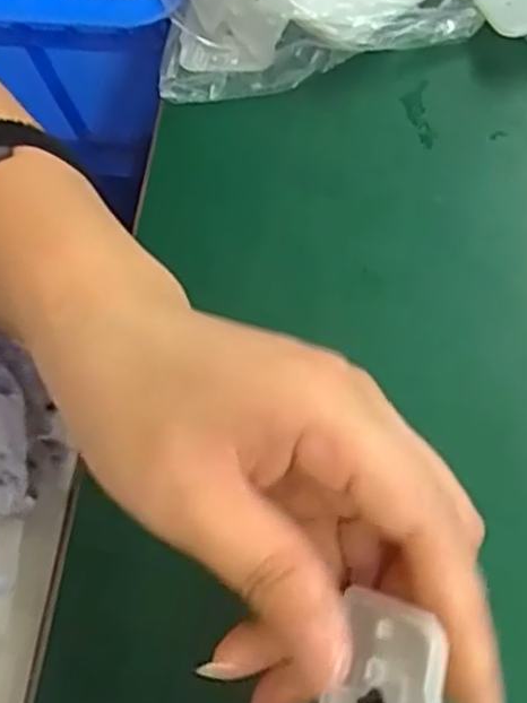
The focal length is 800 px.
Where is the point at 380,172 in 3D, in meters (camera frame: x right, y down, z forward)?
(0.049, -0.076, 0.325)

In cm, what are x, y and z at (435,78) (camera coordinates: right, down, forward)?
(7.6, -12.0, 33.2)

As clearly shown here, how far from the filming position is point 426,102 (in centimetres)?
32.7

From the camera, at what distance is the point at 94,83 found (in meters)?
0.41

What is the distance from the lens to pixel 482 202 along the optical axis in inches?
12.28

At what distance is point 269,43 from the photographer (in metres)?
0.34

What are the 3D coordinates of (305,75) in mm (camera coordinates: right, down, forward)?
(19, -122, 337)

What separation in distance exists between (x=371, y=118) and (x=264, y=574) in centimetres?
20.9

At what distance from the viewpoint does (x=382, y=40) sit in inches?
12.76

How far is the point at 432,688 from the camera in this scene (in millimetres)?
180

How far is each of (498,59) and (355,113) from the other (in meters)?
0.07

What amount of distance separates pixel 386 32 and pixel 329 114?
0.139ft

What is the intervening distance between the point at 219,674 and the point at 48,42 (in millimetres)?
305

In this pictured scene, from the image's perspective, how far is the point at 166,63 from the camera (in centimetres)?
35.1

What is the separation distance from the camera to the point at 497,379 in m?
0.29

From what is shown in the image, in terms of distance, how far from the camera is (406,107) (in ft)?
1.08
